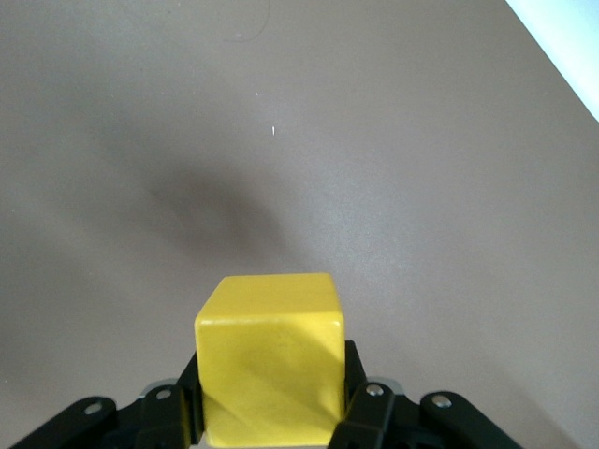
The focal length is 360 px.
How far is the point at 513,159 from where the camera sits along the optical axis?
0.986 ft

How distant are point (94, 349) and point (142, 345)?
0.038 metres

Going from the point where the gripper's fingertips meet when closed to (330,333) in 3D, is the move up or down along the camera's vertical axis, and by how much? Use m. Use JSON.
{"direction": "up", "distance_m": 0.025}

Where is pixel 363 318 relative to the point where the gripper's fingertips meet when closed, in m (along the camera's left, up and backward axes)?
(-0.063, -0.018, -0.141)

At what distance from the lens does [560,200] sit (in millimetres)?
306

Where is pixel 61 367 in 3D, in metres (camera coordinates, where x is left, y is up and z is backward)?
(0.195, -0.115, -0.291)

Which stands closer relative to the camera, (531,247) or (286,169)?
(286,169)

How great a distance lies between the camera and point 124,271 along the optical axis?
0.943 feet

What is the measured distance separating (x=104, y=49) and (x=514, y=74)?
324mm

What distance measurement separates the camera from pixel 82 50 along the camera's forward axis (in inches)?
10.61

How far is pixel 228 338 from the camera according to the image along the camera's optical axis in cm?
11.8

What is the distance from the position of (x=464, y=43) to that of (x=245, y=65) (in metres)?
0.176

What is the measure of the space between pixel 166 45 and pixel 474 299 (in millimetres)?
324

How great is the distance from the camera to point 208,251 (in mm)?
290

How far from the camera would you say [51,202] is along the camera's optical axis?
27.9 cm

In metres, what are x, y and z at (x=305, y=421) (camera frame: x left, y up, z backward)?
(-0.001, -0.066, -0.121)

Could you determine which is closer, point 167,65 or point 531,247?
point 167,65

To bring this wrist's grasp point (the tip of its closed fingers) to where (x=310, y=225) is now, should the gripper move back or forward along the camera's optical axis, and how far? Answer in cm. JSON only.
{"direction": "forward", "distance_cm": 13.0}

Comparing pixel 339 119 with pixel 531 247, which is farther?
pixel 531 247

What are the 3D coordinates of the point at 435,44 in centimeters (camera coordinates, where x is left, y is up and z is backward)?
(-10.7, 14.6, -28.8)

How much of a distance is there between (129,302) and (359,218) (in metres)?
0.198

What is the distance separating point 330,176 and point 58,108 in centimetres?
21.5

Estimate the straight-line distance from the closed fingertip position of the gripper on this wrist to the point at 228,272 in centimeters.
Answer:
14.0

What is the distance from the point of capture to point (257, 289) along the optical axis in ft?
0.470

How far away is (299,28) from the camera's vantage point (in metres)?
0.279
